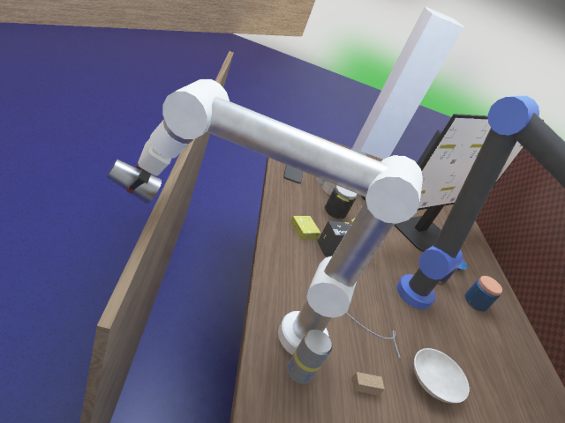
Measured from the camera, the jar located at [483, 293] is 1.43 m away.
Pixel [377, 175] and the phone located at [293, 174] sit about 0.93 m from each other.
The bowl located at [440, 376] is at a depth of 1.17 m.
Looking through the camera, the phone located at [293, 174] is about 1.73 m away.
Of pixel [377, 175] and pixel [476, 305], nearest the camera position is pixel [377, 175].
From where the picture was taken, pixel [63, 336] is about 1.66 m away.
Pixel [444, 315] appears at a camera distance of 1.39 m.
